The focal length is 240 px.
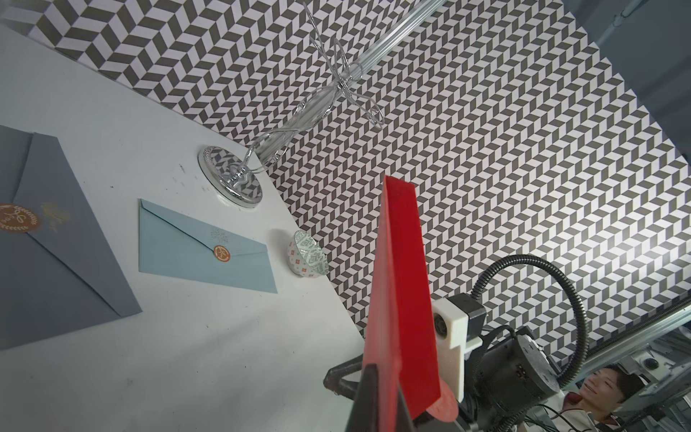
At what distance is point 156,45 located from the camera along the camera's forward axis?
0.419m

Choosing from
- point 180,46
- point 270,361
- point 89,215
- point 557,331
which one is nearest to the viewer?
point 89,215

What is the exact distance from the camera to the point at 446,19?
28.13 inches

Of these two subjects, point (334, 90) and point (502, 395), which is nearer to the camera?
point (502, 395)

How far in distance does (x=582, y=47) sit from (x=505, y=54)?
185 mm

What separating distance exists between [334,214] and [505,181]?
51.1cm

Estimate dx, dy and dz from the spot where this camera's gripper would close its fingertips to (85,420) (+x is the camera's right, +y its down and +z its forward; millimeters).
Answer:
(-226, 89, 97)

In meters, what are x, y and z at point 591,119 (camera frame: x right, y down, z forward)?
(0.592, -0.282, 0.638)

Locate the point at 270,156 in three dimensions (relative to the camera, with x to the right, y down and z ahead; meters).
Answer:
(-0.321, -0.237, 0.806)

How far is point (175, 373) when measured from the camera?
26.1 centimetres

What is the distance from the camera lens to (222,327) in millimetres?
337

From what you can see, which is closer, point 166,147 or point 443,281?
point 166,147

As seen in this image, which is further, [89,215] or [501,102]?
[501,102]

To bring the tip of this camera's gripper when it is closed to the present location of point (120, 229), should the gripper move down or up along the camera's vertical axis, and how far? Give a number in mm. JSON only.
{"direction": "up", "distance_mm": 54}

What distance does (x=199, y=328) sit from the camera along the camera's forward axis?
12.19 inches

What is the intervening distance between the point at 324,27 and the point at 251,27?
0.179 meters

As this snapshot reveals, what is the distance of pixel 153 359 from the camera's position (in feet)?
0.825

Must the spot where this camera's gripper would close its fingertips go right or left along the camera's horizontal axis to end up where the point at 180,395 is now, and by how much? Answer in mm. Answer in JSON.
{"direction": "left", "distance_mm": 197}

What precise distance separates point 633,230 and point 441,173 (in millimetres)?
494

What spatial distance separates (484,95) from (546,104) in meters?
0.159

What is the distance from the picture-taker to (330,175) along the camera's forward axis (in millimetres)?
788

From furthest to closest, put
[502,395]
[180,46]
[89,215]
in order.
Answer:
[180,46], [89,215], [502,395]

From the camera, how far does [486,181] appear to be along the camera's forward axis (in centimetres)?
68.9

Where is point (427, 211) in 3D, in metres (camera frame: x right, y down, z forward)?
(0.182, -0.057, 0.722)

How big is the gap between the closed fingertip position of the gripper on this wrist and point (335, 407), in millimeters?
429

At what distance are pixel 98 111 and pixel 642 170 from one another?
3.724 ft

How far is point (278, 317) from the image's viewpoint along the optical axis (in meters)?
0.446
